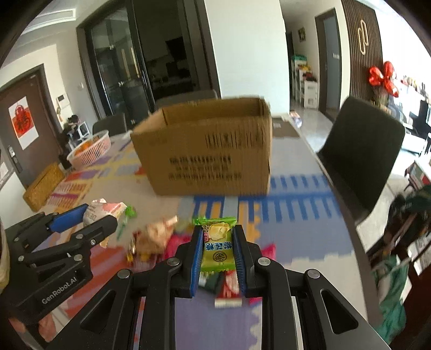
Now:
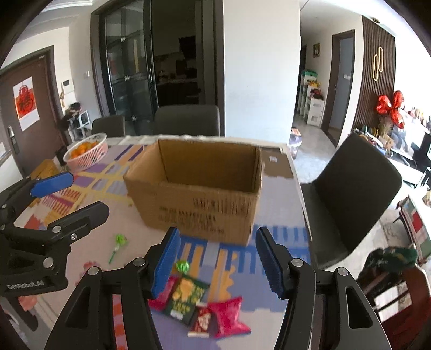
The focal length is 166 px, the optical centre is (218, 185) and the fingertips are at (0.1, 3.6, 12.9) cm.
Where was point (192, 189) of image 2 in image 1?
[202, 124]
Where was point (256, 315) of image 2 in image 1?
[294, 266]
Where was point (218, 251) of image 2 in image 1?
[237, 204]
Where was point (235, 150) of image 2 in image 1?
[239, 103]
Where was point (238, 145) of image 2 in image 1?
[241, 99]
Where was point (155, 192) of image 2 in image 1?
[164, 140]
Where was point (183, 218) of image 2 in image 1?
[196, 168]
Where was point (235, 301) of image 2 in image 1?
[268, 250]
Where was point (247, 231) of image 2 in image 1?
[266, 170]
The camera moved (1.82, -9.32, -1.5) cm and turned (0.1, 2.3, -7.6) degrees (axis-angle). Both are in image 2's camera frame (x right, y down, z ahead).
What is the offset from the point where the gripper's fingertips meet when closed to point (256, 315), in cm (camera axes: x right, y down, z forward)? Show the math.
In image 1: (294, 266)
Lens distortion: too large to triangulate
Estimated depth ≈ 21.3 cm
Right of the camera ≈ 6.5 cm
Down from the camera ≈ 22.2 cm
Offset = (right, down, depth) - fingertips = (6.5, 22.2, 21.3) - (0.1, 3.6, 12.9) = (6.4, 18.6, 8.4) cm
If I closed now, would that point be between the fingertips? no
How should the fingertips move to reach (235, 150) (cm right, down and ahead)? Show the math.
In image 1: (239, 103)
Lens distortion: too large to triangulate
Estimated depth ≈ 33.9 cm
Right of the camera ≈ 3.6 cm
Down from the camera ≈ -7.3 cm
Offset = (right, down, depth) - fingertips = (3.6, -7.3, 33.9) - (0.1, 3.6, 12.9) = (3.5, -10.9, 21.0) cm
If I closed now, would that point be between the fingertips? no
